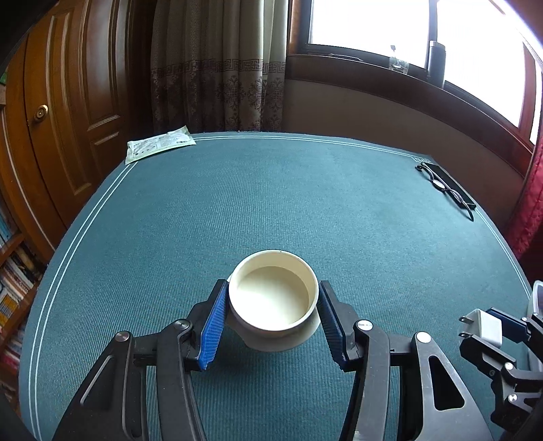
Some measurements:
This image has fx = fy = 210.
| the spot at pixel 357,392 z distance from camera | 5 centimetres |
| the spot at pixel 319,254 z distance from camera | 19 centimetres |
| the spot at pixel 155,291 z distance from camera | 15 centimetres |
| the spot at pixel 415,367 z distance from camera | 5 centimetres |
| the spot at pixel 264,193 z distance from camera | 26 centimetres |
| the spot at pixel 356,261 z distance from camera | 19 centimetres |
